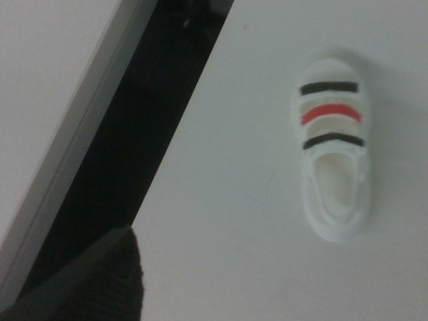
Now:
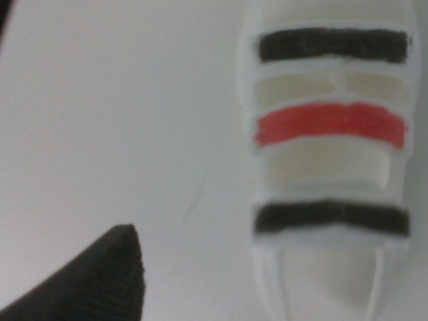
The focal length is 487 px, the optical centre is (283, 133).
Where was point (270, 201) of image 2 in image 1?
[313, 144]
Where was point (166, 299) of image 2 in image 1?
[260, 238]
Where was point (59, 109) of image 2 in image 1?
[215, 144]
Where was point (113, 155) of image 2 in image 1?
[238, 164]
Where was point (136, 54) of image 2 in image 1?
[251, 118]
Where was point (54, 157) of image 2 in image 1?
[211, 166]
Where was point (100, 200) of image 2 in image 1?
[231, 186]
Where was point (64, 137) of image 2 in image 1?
[216, 156]
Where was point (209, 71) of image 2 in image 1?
[284, 124]
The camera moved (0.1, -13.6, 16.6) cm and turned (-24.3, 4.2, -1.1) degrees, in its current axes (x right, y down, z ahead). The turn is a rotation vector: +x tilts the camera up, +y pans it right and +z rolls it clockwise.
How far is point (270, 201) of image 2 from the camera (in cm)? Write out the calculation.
Match in image 1: (313, 144)
Lens distortion: small
Without the rotation = (313, 144) rotated by (24.3, -4.2, 1.1) degrees = (280, -73)
Disparity in y = -73 - 201 = -274 px
Pixels from centre = -73 - 133 = -206 px
Depth = (focal length × move down - pixels from centre × move ahead) / disparity = (487 × (-13.6) - (-206) × 16.6) / (-274) = (-6623.2 - (-3419.6)) / (-274) = -3203.6 / (-274) = 11.7 cm
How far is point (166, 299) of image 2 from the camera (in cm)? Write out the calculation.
Match in image 1: (260, 238)
Lens distortion: small
Without the rotation = (260, 238) rotated by (24.3, -4.2, 1.1) degrees = (223, 27)
Disparity in y = 27 - 299 = -272 px
Pixels from centre = 27 - 133 = -106 px
Depth = (focal length × move down - pixels from centre × move ahead) / disparity = (487 × (-13.6) - (-106) × 16.6) / (-272) = (-6623.2 - (-1759.6)) / (-272) = -4863.6 / (-272) = 17.9 cm
